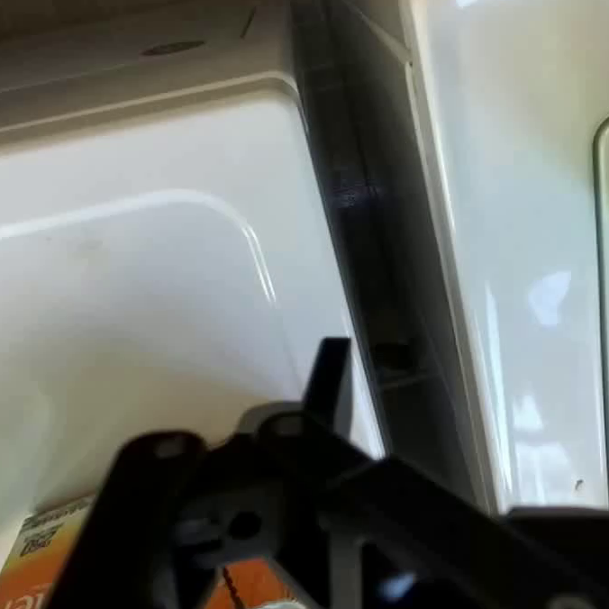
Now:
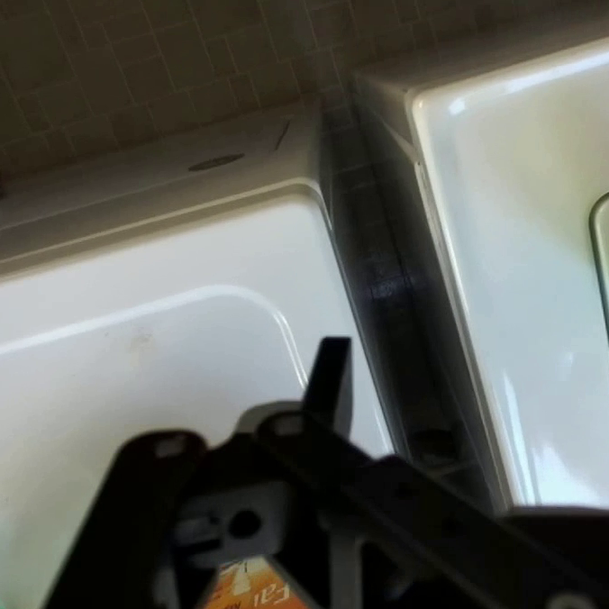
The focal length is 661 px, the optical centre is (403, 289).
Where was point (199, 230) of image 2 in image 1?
[158, 125]
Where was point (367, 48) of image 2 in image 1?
out of view
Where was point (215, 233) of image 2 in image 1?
[177, 130]
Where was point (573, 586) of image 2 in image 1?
on the gripper
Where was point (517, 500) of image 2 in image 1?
[488, 430]
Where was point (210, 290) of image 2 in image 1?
[169, 195]
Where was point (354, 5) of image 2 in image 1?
out of view
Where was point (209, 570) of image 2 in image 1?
on the gripper
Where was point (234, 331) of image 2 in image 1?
[196, 243]
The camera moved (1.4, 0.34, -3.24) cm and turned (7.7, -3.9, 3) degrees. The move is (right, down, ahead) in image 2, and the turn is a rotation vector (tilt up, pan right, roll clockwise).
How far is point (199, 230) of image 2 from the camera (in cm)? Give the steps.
Match in image 1: (158, 125)
Lens distortion: small
Corrected for the turn = (158, 125) rotated by (-7.7, 3.9, -3) degrees = (207, 231)
Disparity in x = 207 − 199 = 8 px, too small to triangulate
Depth by eye ≈ 35.7 cm
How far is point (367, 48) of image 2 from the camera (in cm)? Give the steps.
Match in image 1: out of view, so can't triangulate
Depth by eye ≈ 120.1 cm
